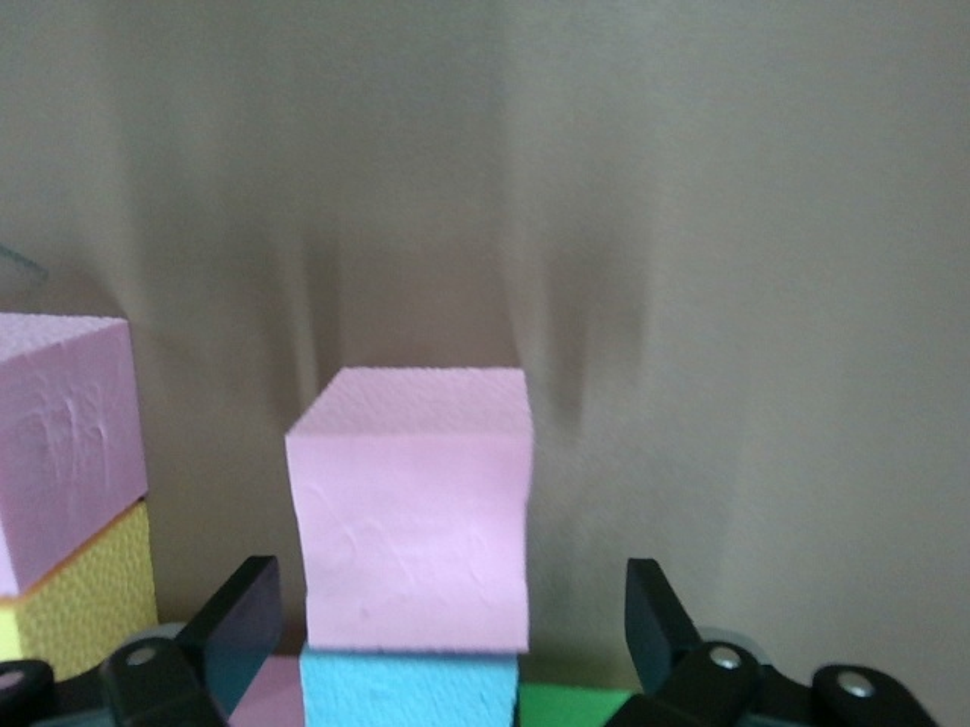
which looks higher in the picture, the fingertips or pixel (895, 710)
In the picture, the fingertips appear higher than pixel (895, 710).
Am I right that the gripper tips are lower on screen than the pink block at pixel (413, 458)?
Yes.
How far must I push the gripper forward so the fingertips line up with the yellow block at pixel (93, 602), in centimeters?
Approximately 2.0 centimeters.
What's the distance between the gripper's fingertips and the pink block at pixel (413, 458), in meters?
It measures 0.049 meters.
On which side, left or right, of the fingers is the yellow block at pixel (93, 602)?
For the yellow block at pixel (93, 602), it's left.
